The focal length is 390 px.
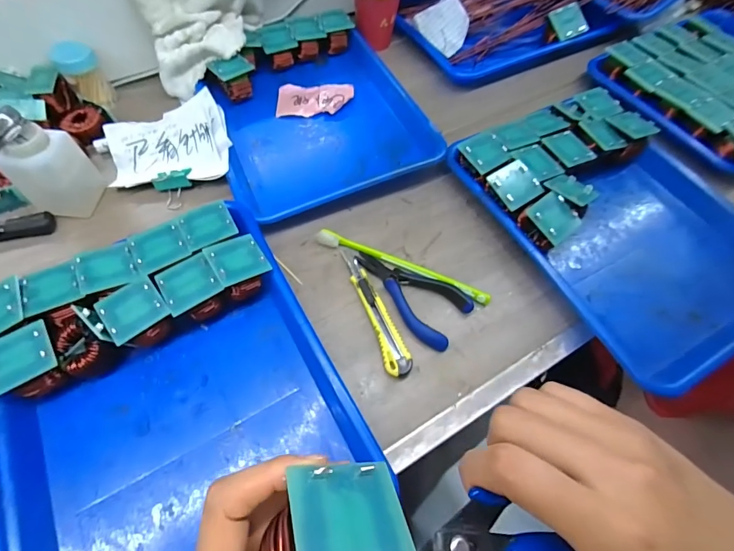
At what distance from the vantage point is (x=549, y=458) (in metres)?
0.156

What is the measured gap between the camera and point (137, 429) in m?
0.324

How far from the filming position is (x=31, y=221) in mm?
404

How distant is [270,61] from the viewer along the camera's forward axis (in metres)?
0.540

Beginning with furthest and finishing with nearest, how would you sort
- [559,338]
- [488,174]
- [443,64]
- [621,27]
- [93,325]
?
[621,27], [443,64], [488,174], [559,338], [93,325]

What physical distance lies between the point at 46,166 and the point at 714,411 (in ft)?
5.523

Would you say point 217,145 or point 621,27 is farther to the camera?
point 621,27

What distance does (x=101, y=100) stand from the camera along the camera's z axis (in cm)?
49.9

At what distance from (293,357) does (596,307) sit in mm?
306

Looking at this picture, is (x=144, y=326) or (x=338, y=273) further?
(x=338, y=273)

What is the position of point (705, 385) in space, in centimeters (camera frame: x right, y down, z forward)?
(97.4, 31.6, 115.9)

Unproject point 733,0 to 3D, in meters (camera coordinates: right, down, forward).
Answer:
(0.705, -0.530, 0.748)

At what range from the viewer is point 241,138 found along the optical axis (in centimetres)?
49.2

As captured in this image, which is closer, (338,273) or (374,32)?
(338,273)

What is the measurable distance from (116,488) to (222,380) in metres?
0.107

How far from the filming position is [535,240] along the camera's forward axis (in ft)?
1.373

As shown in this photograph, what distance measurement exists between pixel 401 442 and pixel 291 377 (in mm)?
109

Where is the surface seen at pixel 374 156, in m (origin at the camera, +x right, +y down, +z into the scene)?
(0.009, -0.149, 0.480)

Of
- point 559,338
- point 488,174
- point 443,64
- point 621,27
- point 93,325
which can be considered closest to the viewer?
point 93,325

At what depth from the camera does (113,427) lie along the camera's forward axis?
324 millimetres

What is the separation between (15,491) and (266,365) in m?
0.193

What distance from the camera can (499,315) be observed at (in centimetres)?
39.2

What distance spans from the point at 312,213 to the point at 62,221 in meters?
0.277
